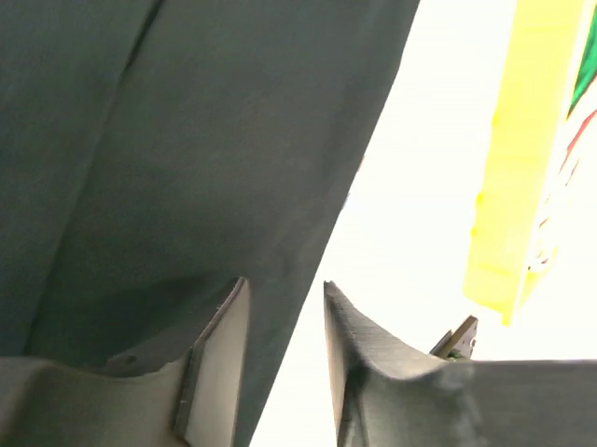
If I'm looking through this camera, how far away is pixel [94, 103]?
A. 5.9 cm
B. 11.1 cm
B
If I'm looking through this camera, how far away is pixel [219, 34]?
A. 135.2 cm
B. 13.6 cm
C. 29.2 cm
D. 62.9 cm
B
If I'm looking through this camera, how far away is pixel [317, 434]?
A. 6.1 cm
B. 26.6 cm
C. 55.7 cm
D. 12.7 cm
B
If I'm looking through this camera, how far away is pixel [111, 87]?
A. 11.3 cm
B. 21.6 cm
A
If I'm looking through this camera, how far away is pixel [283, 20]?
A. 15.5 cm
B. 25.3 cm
A
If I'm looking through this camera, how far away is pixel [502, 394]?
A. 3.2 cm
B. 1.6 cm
A
